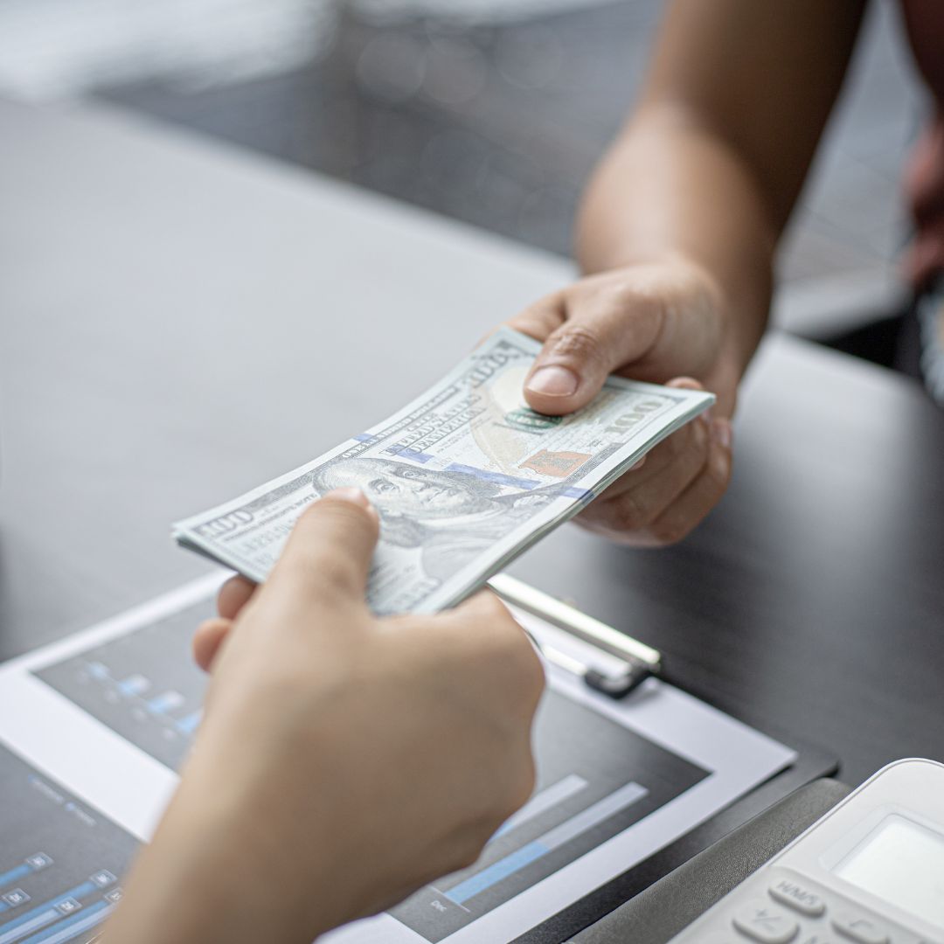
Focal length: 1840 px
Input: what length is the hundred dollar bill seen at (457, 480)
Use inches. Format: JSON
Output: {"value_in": 5.8}
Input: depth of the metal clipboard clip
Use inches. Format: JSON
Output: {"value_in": 21.7}
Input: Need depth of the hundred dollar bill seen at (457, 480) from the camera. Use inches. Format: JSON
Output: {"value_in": 19.6}
